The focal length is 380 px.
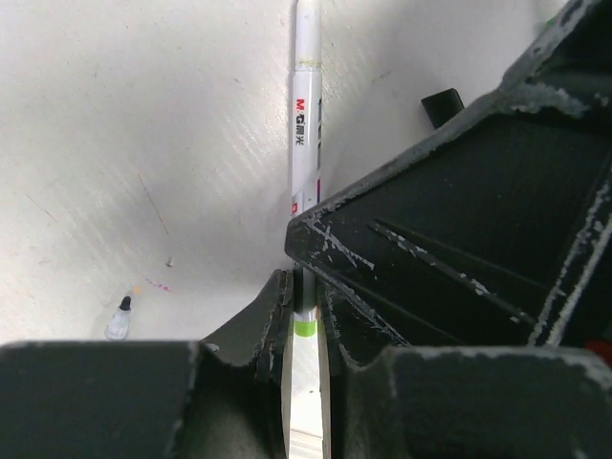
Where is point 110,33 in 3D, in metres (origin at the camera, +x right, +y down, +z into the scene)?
(-0.062, -0.064, 0.118)

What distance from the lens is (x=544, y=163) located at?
0.224 feet

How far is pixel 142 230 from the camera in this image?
138mm

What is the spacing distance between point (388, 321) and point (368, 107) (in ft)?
0.261

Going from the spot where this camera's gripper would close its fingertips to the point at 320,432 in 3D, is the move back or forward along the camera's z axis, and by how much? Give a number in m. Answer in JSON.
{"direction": "forward", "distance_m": 0.030}

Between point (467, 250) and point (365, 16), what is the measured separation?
9.1cm

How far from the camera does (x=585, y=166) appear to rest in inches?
2.49

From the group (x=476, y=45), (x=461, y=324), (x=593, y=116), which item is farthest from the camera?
(x=476, y=45)

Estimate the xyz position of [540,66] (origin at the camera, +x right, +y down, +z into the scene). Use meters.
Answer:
(0.040, -0.028, 0.063)

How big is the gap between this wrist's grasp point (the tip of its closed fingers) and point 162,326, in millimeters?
61

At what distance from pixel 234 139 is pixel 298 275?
57 mm

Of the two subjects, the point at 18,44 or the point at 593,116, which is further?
the point at 18,44

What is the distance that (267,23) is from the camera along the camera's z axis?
0.124 m

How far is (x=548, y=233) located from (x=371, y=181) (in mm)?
42

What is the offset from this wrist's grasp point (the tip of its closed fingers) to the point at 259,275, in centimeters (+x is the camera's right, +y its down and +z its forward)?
(-1.9, -0.1, 0.1)

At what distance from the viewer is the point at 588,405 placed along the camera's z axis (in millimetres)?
30

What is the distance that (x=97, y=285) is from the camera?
0.142 meters

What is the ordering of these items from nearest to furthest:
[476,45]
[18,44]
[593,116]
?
[593,116], [18,44], [476,45]

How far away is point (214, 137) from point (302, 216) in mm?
44

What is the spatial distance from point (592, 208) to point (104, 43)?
13.8 cm

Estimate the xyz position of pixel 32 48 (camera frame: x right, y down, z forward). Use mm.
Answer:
(-86, -58, 116)

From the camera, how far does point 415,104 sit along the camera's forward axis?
0.140m

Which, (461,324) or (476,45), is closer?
(461,324)

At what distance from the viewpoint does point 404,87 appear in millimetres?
137

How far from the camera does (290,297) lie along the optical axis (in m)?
0.115

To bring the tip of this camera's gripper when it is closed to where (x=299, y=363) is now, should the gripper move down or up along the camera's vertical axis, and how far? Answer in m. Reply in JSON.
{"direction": "down", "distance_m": 0.040}
